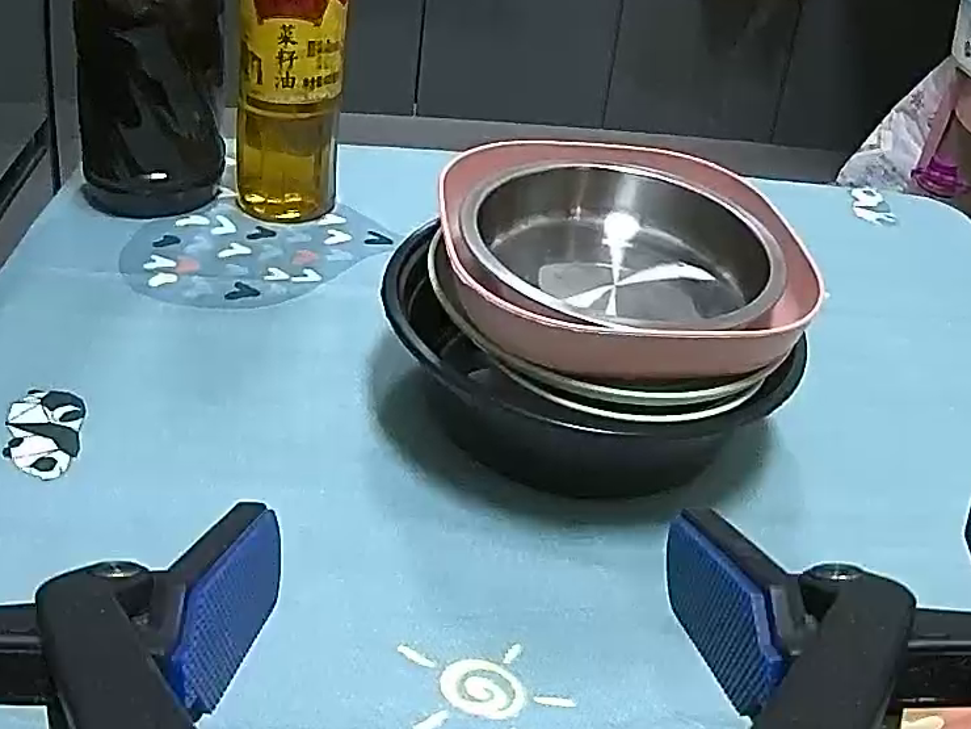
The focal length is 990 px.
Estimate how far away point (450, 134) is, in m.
1.737
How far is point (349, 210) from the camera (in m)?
0.533
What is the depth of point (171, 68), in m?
0.466
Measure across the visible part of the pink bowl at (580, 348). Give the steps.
True span ≈ 13.8 cm
Opposite edges: (446, 255), (818, 272)
Span in pixels = sqrt((818 - 446)^2 + (272 - 255)^2) = 372 px
